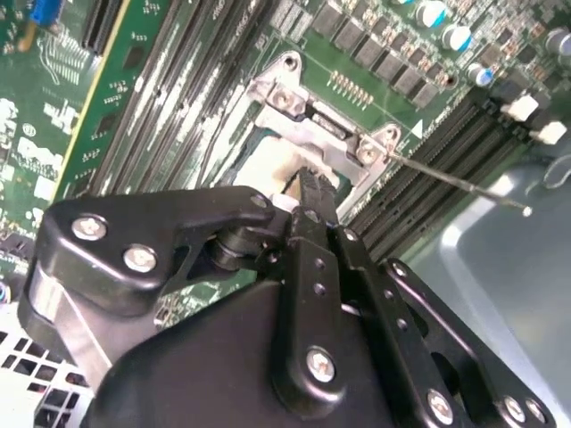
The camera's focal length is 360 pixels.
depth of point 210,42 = 13.8 centimeters
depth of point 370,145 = 16.1 centimeters
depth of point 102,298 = 6.5 centimeters
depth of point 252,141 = 15.8 centimeters
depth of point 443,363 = 9.8 centimeters
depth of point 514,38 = 14.1 centimeters
